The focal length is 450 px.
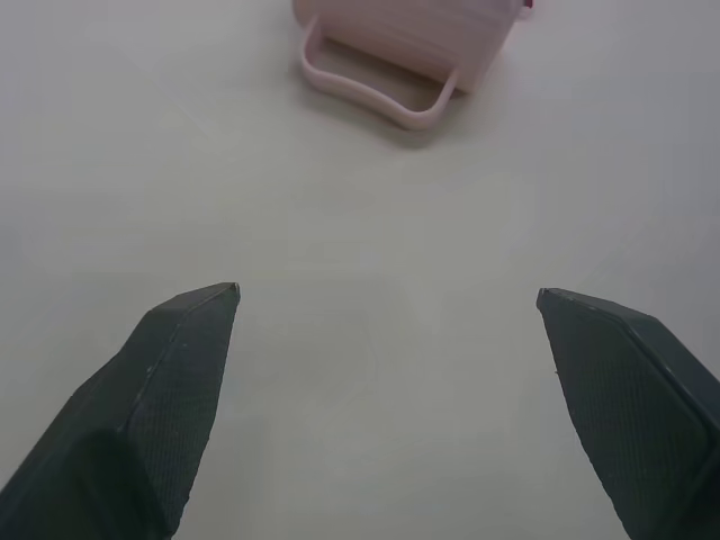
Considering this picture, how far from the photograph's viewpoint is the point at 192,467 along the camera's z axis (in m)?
0.073

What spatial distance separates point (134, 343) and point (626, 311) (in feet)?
0.269

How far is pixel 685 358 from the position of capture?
65 mm

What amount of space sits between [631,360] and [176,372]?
7.0 cm

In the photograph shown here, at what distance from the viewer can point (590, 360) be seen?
0.078 meters

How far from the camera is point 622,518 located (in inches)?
2.70

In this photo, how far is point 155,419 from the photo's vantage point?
62mm

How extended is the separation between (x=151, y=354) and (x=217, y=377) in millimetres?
23

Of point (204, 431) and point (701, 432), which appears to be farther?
point (204, 431)

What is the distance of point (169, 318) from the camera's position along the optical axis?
2.83 inches

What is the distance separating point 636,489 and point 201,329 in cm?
7.4

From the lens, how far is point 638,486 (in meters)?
0.067

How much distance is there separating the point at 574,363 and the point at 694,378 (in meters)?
0.023

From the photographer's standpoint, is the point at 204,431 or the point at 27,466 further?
the point at 204,431

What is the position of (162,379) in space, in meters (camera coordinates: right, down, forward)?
(-0.028, 0.016, 0.064)

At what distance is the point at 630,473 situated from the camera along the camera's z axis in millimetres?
68

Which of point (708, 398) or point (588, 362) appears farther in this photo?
point (588, 362)

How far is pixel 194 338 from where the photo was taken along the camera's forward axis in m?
0.075

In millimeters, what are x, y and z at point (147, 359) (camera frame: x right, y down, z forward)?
(-30, 13, 64)

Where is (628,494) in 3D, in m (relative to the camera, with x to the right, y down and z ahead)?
(0.042, 0.035, 0.068)
